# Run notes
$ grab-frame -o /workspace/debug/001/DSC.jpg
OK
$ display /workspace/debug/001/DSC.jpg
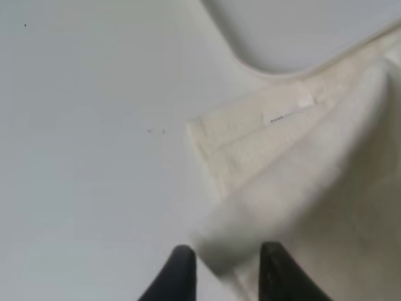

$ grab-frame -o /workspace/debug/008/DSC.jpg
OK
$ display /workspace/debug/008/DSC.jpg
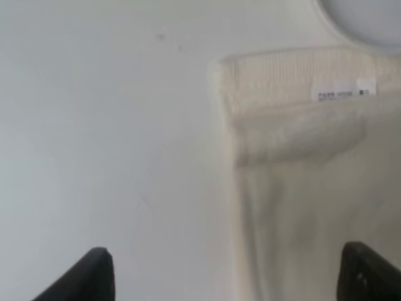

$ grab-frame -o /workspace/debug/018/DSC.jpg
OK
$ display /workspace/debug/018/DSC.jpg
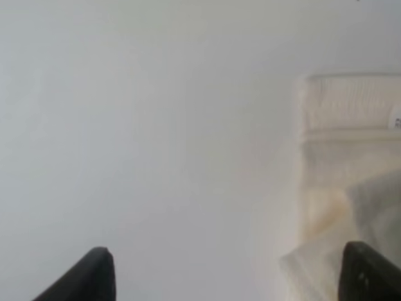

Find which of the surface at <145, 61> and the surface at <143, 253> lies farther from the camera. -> the surface at <143, 253>
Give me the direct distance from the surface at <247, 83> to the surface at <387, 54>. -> 59 mm
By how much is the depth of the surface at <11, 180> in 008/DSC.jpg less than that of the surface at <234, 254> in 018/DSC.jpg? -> 37 mm
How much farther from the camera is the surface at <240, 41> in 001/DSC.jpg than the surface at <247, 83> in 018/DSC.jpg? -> 50 mm
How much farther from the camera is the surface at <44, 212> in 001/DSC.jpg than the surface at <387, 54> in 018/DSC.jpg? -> 53 mm
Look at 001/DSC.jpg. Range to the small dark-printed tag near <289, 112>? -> 221 mm
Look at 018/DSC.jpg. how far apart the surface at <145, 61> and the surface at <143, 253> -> 95 mm
